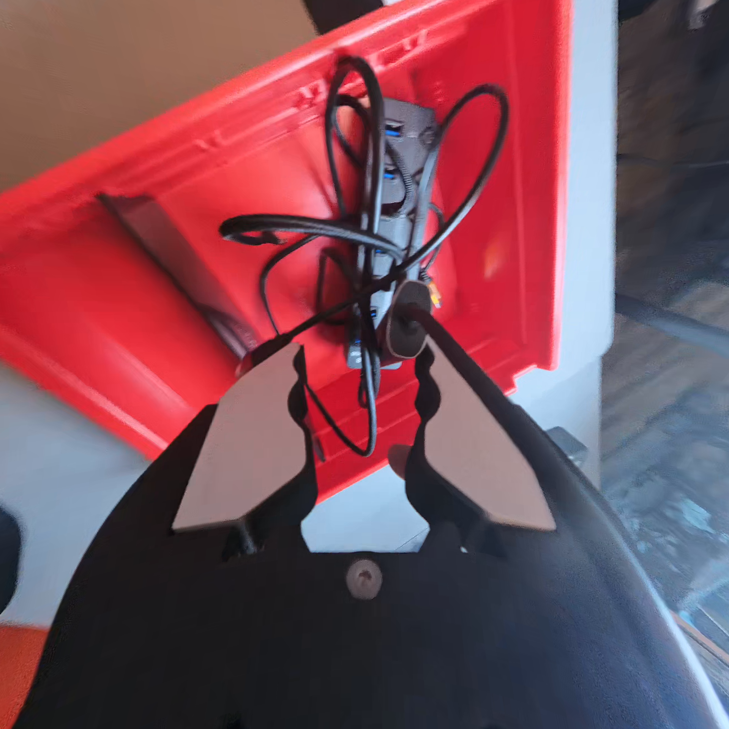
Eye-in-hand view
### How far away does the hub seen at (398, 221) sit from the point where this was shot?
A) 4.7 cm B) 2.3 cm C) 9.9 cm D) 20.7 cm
D

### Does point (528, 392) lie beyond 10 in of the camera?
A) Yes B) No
A

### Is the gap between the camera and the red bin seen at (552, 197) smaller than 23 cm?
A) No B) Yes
B

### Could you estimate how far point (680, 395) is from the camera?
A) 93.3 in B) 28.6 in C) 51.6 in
A

